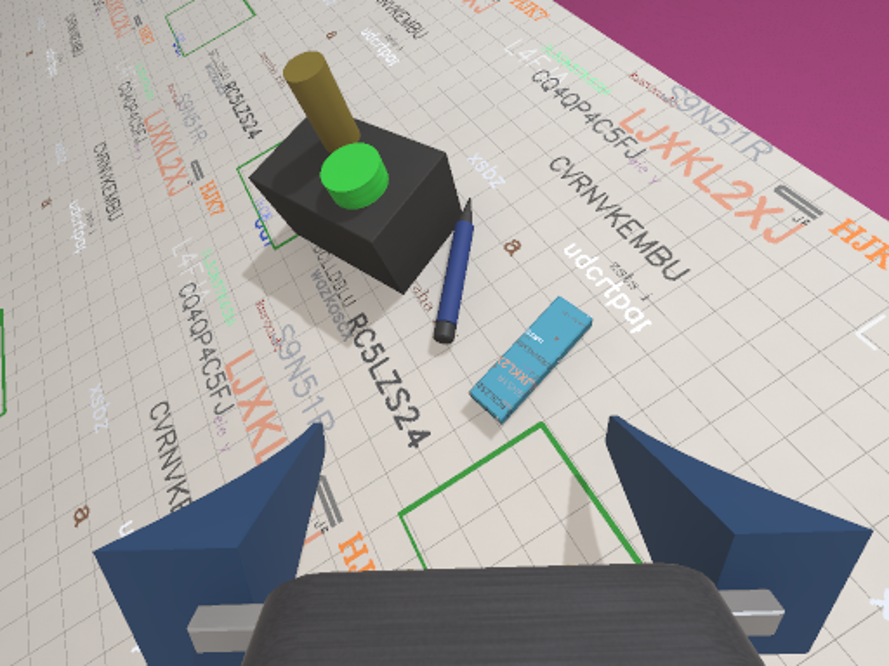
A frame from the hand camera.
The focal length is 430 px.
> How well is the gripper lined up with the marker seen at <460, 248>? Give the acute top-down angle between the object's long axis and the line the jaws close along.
78 degrees
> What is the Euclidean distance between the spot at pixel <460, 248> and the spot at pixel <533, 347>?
7cm
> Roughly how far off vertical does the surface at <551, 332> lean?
90 degrees
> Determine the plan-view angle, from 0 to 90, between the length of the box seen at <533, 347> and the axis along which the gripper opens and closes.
44 degrees
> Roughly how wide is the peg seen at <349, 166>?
3cm
